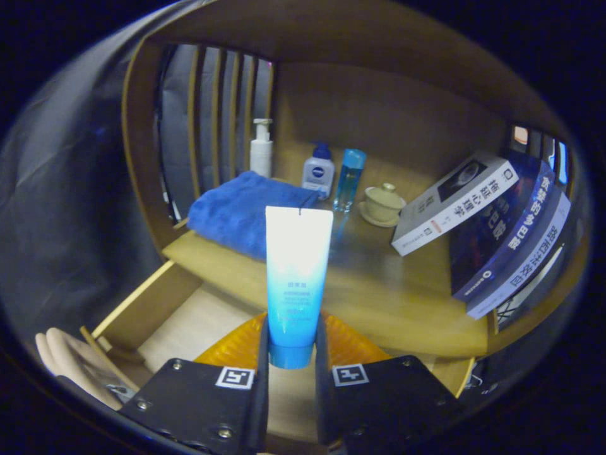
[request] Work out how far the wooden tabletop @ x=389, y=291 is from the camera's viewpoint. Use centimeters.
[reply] 24.3 centimeters
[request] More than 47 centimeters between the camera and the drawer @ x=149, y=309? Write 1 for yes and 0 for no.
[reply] 0
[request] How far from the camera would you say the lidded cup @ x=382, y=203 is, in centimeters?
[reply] 32.0 centimeters
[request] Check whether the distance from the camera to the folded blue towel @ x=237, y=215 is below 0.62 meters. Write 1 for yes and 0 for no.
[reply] 1
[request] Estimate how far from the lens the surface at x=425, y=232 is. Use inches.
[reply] 10.1 inches
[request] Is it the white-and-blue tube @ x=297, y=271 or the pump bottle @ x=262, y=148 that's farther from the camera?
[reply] the pump bottle
